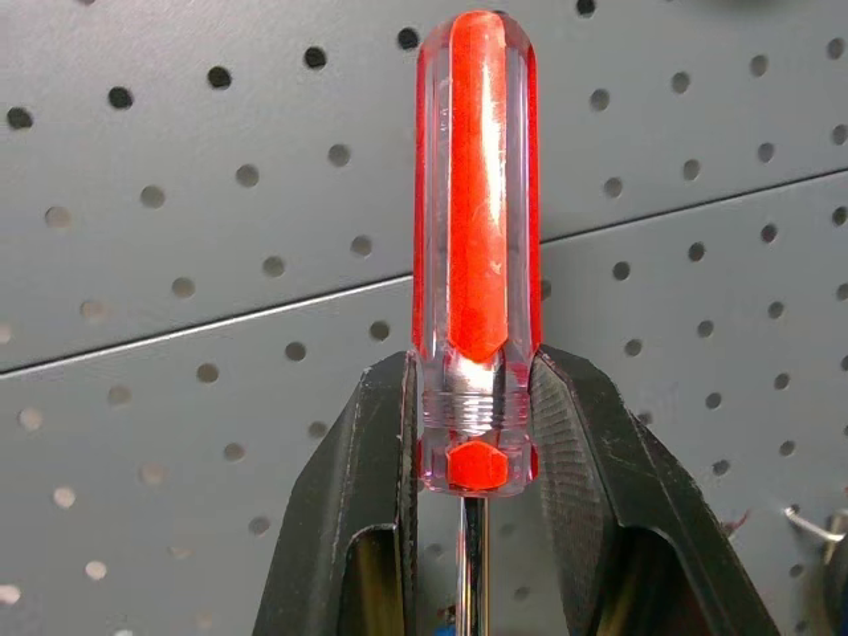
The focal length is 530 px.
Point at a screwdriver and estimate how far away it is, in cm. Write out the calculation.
Position in the image: (475, 278)
Edges: (414, 323), (539, 323)
Apparent span = 539 - 414 = 125 px
True span ≈ 2.4 cm
Distance from the camera = focal length × true span / apparent span = 530 × 2.4 / 125 = 10.2 cm
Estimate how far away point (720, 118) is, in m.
0.167
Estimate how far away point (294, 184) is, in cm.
15.3
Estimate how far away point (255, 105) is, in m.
0.147
